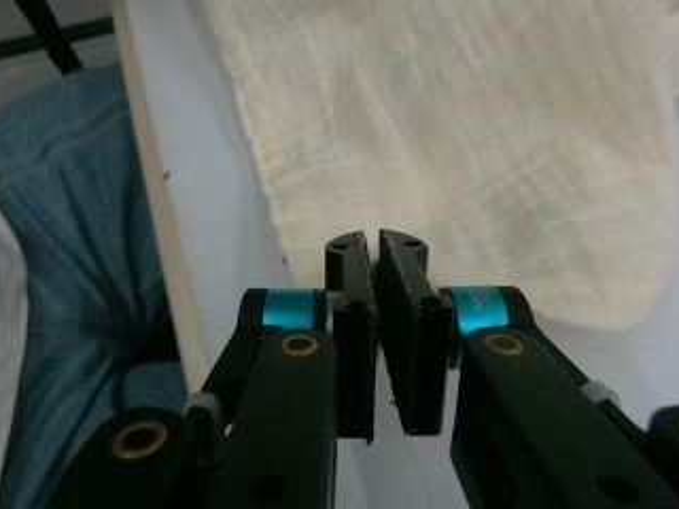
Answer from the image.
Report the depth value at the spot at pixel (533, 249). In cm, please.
Around 14.8 cm.
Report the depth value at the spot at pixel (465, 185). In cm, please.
Around 16.2 cm.
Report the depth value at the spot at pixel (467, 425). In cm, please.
Around 7.0 cm.
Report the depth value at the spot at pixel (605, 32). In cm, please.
Around 17.1 cm.
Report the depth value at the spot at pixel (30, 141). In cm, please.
Around 28.9 cm.
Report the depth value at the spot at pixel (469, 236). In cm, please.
Around 15.1 cm.
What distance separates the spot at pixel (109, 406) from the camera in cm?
Around 23.7 cm.
